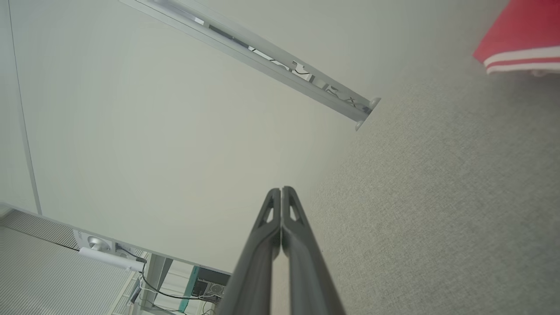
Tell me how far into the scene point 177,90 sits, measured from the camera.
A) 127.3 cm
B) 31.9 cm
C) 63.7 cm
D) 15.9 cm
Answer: C)
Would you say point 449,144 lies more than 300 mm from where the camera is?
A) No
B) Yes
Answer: A)
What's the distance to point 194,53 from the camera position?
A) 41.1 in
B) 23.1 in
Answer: B)
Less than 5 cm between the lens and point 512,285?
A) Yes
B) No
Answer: B)
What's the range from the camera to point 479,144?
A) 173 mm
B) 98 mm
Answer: A)
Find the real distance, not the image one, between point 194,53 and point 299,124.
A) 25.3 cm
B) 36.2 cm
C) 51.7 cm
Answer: B)
